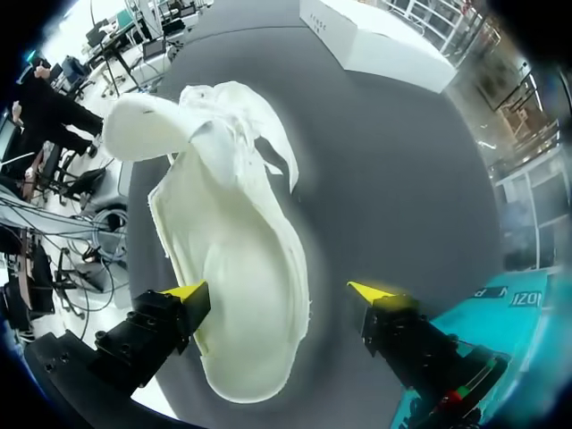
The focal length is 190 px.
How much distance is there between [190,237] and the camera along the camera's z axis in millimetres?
156

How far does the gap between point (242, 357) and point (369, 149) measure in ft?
0.929

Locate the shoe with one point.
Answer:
(236, 260)

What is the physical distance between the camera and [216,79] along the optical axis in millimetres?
245

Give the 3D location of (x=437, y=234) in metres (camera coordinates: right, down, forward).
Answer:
(0.217, 0.024, 0.191)

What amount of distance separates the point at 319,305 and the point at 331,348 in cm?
5.7

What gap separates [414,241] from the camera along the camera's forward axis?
0.189 metres

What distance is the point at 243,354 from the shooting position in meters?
0.148

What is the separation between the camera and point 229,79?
24.5 cm

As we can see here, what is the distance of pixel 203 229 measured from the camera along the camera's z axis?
0.156 metres

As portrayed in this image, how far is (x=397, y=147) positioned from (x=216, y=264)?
27.1 cm

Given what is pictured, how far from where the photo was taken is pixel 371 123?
0.225 metres

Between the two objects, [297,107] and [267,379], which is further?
[297,107]

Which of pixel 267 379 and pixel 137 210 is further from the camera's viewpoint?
pixel 137 210

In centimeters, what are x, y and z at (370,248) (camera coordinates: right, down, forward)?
(10.0, 3.4, 18.9)

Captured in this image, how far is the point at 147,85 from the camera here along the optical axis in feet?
3.792

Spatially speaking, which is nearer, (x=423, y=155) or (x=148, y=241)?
(x=148, y=241)

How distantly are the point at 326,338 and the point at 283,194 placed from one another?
16.4 centimetres
